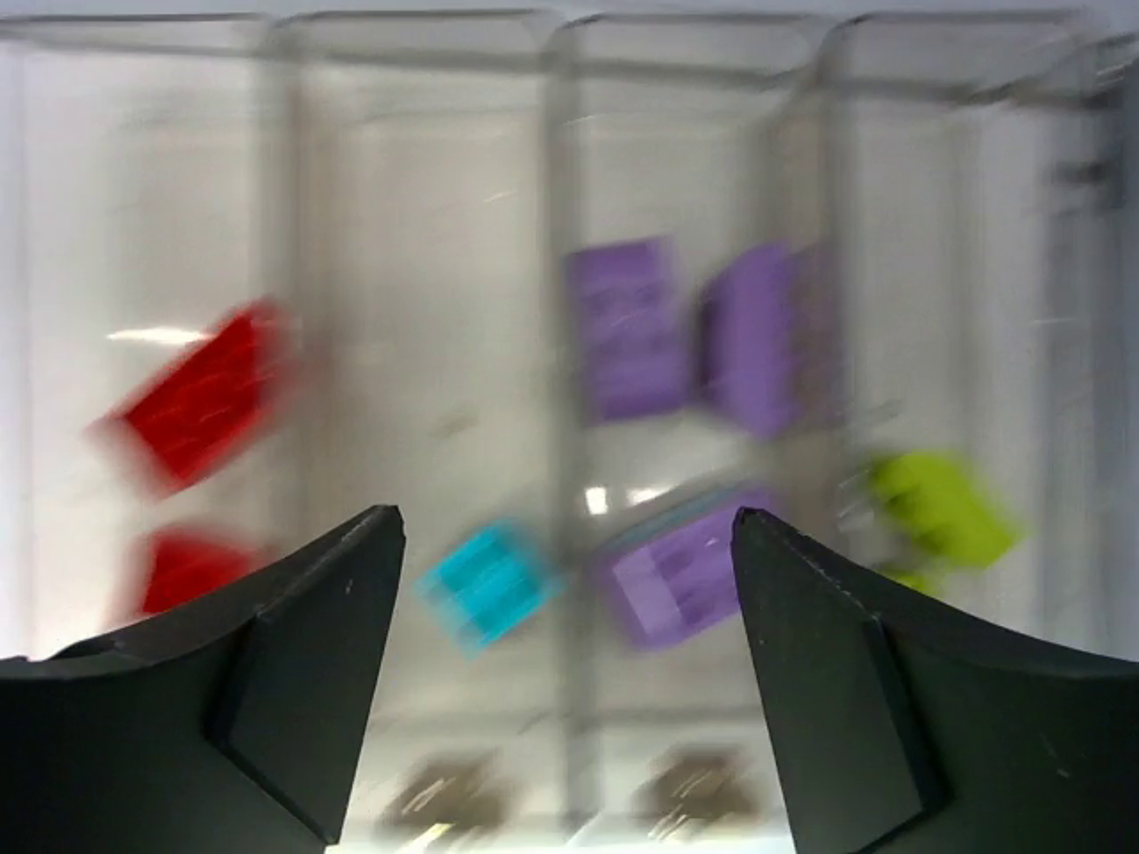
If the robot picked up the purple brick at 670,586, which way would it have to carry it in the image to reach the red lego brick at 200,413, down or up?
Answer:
Up.
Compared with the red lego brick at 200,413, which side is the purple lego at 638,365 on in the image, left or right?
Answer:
Right.
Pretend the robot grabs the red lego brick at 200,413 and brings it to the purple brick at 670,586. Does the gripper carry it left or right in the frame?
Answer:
Right.
